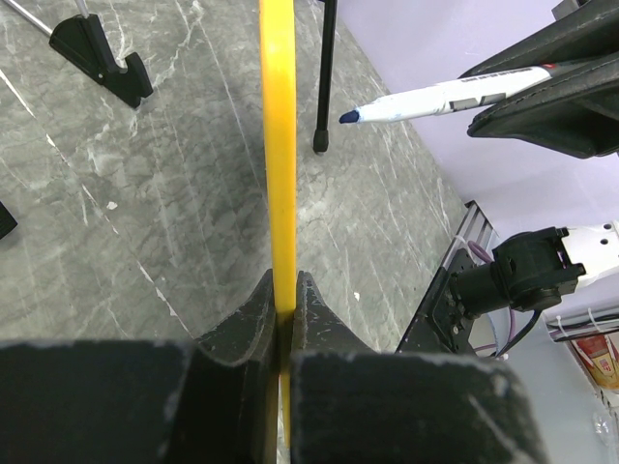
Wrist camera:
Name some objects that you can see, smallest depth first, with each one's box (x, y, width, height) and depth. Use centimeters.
black plastic bracket: [49, 14, 104, 94], 27.1 cm
black tripod: [312, 0, 26, 154], 44.3 cm

